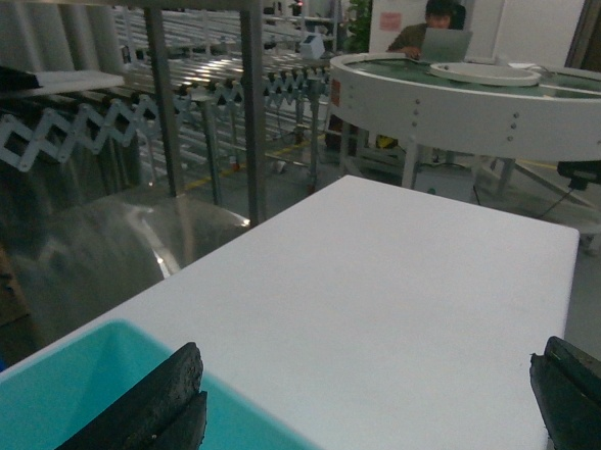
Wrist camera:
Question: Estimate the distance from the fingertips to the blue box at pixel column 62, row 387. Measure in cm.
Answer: 31.4 cm

